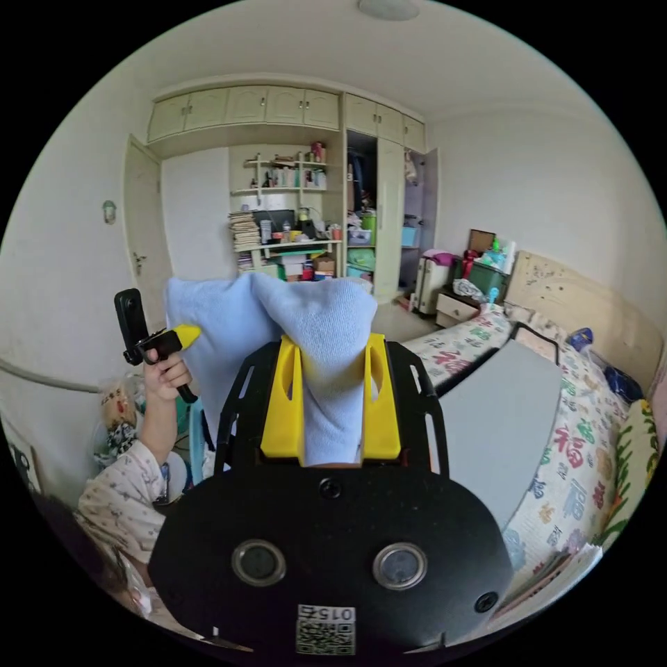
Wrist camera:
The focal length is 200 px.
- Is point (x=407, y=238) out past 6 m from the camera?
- no
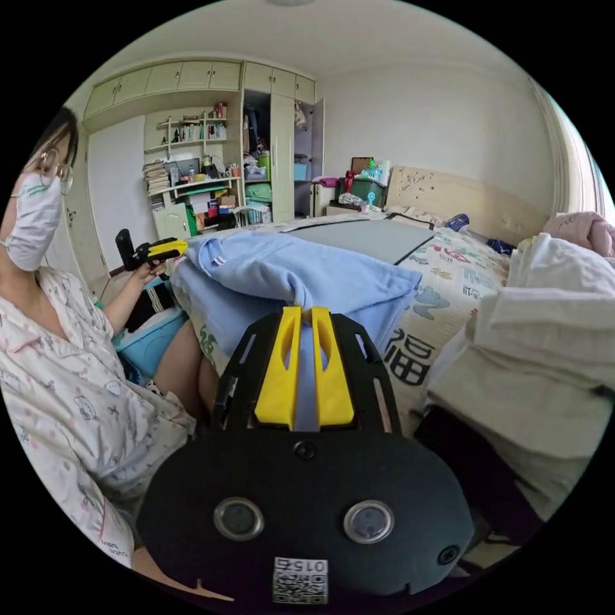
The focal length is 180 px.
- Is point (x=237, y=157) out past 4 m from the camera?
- no
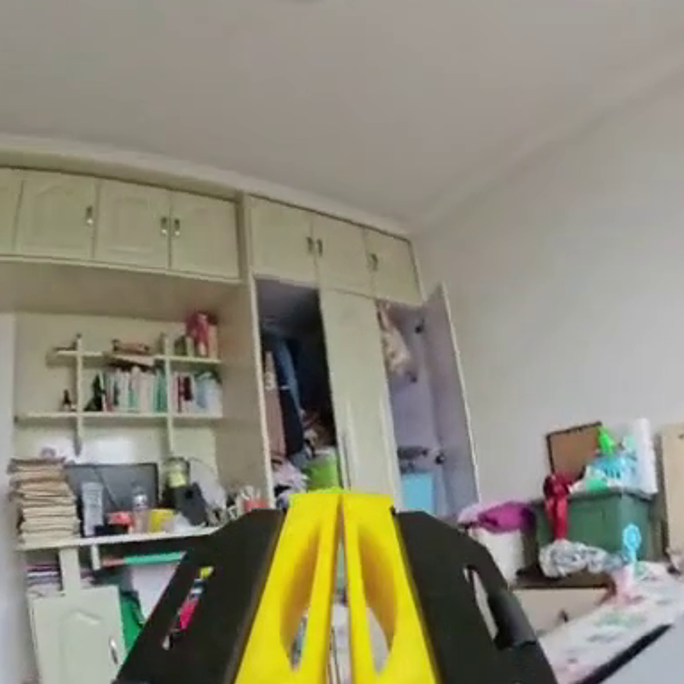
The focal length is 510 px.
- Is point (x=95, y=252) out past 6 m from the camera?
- no
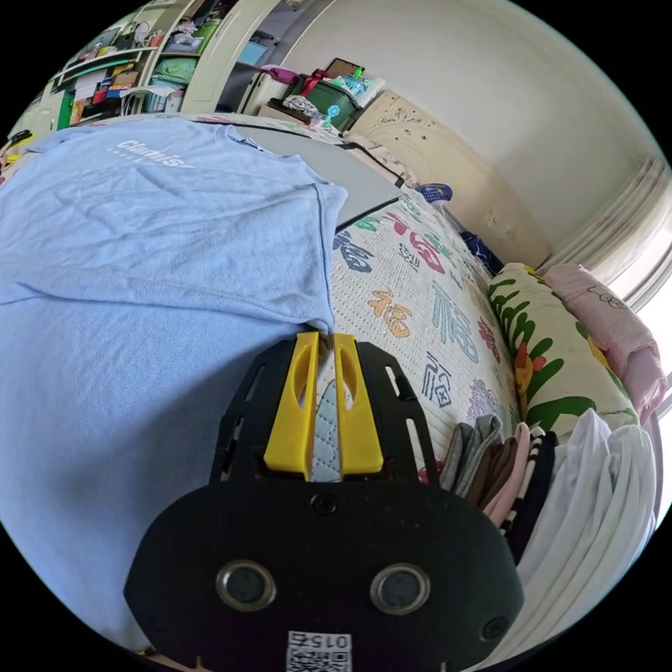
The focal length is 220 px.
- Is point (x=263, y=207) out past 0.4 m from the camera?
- no
